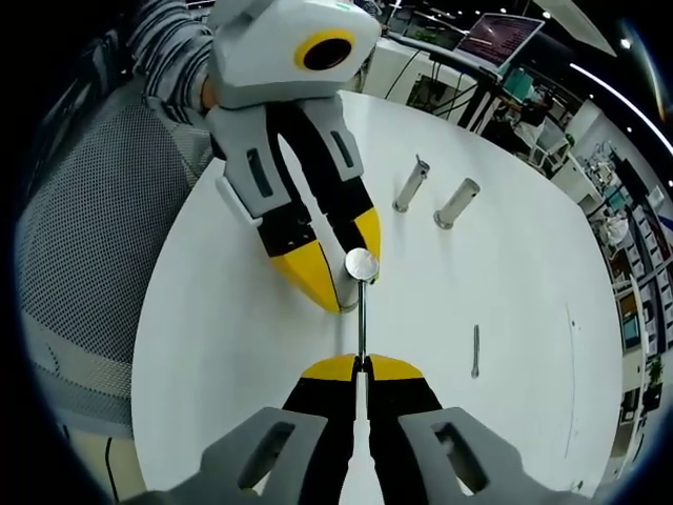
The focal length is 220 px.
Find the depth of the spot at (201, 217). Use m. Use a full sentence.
The camera sees the spot at (201, 217) at a depth of 0.185 m.
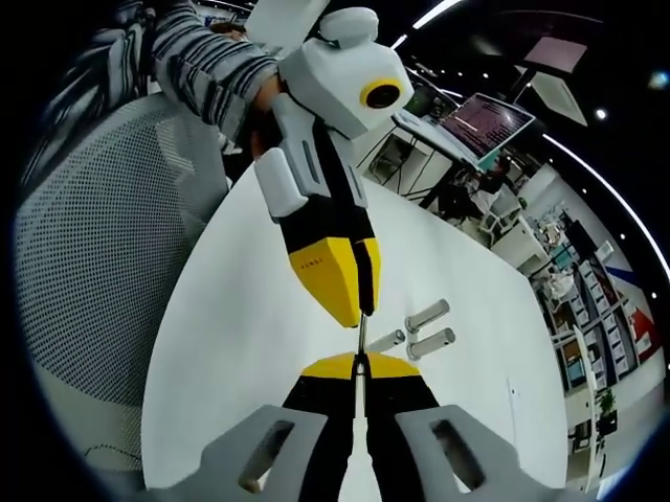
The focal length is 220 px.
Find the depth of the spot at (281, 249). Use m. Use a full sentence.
The camera sees the spot at (281, 249) at a depth of 0.267 m.
